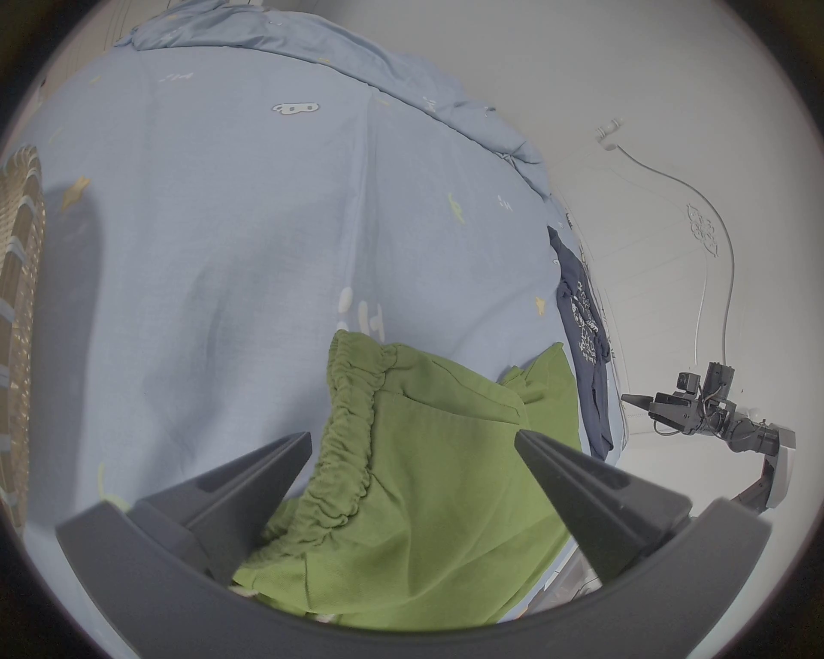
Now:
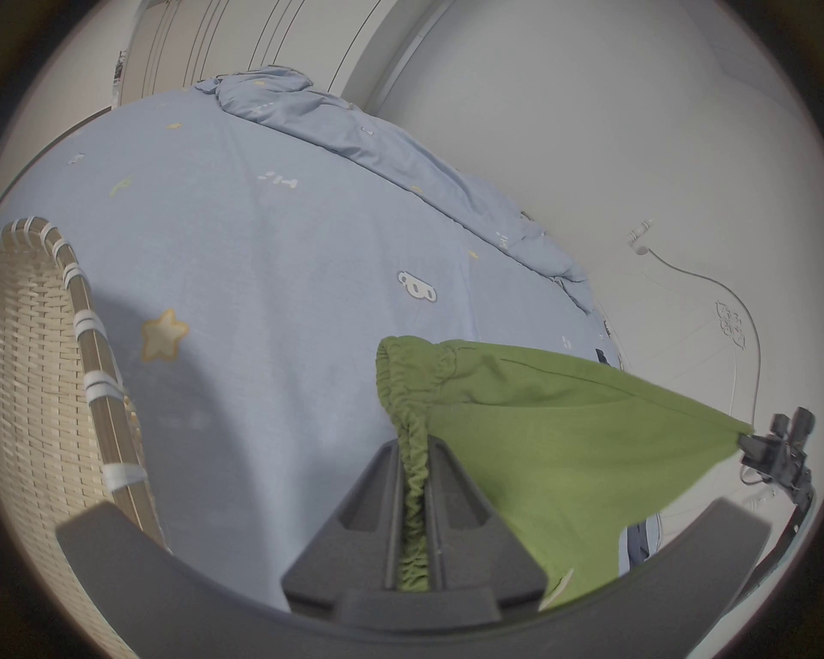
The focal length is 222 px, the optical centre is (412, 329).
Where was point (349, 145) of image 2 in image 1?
[253, 36]
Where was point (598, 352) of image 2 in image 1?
[550, 230]
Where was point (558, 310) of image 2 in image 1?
[499, 178]
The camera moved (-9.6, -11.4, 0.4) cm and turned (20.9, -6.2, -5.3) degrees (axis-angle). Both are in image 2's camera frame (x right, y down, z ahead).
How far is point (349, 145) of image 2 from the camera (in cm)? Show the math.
Same point in image 1: (253, 36)
Lens distortion: too large to triangulate
Estimated depth ≈ 34.0 cm
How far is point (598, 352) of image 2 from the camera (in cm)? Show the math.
Same point in image 1: (550, 230)
Lens distortion: too large to triangulate
Estimated depth ≈ 55.4 cm
